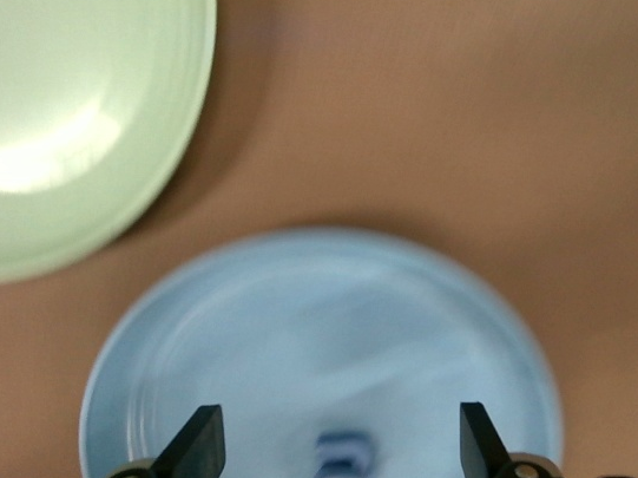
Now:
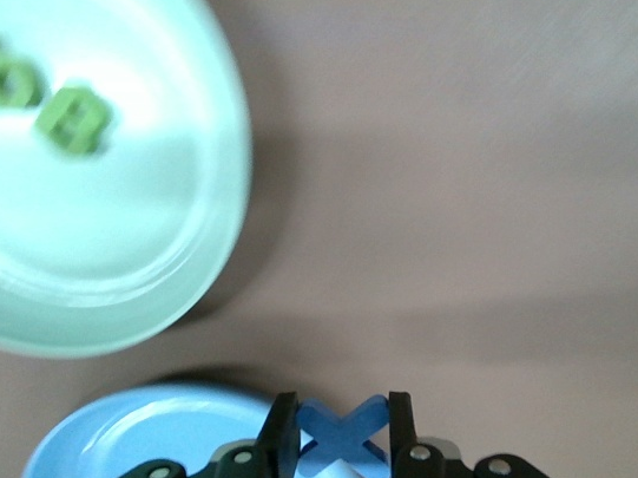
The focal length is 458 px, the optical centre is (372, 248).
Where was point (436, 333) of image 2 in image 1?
out of view
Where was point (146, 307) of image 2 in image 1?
[163, 100]
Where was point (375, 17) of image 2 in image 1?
out of view
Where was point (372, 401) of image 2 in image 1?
moved
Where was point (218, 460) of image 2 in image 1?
on the gripper
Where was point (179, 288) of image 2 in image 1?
[194, 40]
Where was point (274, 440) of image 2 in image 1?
on the gripper
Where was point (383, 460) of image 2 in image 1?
on the gripper
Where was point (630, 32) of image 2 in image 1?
out of view
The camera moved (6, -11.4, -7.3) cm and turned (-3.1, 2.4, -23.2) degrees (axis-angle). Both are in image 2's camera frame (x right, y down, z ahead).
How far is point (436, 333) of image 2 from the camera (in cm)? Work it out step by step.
Match in image 1: out of view, so can't triangulate
Depth by eye ≈ 23.7 cm
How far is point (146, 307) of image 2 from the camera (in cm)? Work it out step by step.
Match in image 1: (163, 100)
Lens distortion: small
Without the rotation = (163, 100) rotated by (3.1, -2.4, 23.2) degrees = (219, -8)
Parallax in y = -8 − 307 = -315 px
Pixels from centre = -8 − 248 = -256 px
Depth = (focal length × move down − pixels from centre × move ahead) ÷ parallax = (458 × (-11.4) − (-256) × (-7.3)) ÷ (-315) = (-5221.2 − 1868.8) ÷ (-315) = -7090 ÷ (-315) = 22.5 cm
